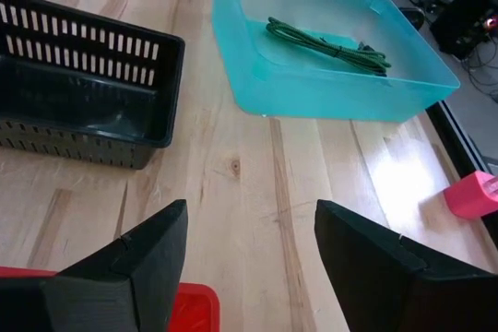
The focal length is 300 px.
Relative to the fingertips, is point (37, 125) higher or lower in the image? Higher.
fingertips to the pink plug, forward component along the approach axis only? Around 16.4 centimetres.
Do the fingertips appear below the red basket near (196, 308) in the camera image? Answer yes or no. No.
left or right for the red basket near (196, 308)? Left.
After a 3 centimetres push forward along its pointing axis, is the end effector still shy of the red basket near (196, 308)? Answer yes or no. No.
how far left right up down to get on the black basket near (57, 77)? Left 15.3 centimetres, up 3.7 centimetres.
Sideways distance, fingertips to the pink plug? Right 23.1 centimetres.
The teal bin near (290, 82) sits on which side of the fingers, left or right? Right.
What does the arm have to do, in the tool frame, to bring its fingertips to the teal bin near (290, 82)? Right 4.5 centimetres, up 3.0 centimetres, forward 17.9 centimetres.
